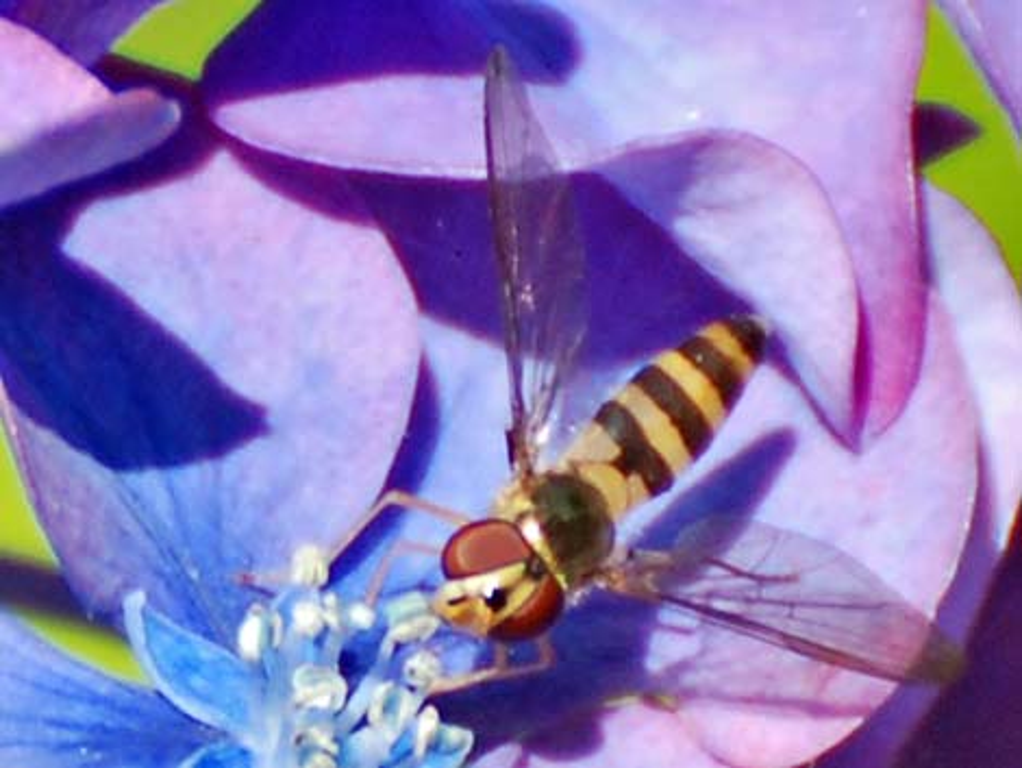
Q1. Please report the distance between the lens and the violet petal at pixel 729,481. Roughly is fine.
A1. About 10 cm

